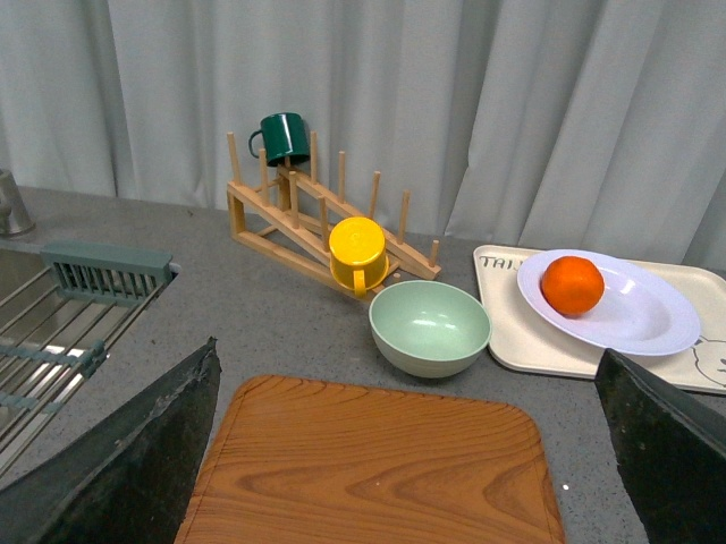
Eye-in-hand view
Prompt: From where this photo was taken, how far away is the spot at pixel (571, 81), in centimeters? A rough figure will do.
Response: 63 cm

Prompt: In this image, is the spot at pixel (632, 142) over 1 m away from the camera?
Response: nope

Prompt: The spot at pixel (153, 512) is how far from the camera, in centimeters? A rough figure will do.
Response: 7 cm

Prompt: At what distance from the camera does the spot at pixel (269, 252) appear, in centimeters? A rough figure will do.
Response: 70 cm

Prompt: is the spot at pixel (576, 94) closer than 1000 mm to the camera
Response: yep

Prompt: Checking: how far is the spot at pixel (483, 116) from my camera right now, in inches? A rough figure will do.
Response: 26 in

